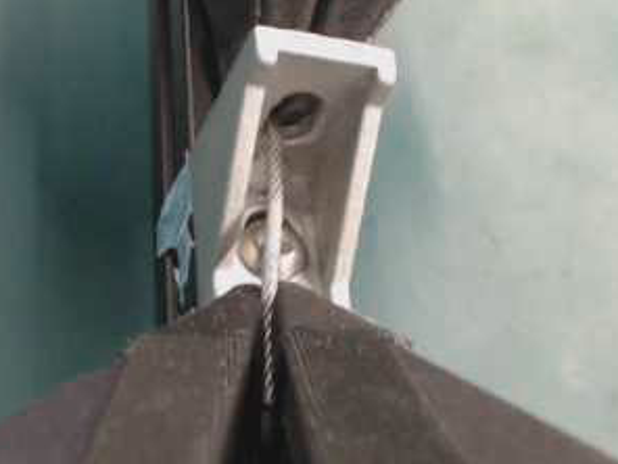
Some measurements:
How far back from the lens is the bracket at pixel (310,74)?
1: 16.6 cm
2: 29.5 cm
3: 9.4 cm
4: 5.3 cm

1: 16.6 cm

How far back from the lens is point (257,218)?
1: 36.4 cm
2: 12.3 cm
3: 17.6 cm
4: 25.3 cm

3: 17.6 cm

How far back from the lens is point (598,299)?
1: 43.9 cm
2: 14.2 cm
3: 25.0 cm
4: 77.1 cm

3: 25.0 cm

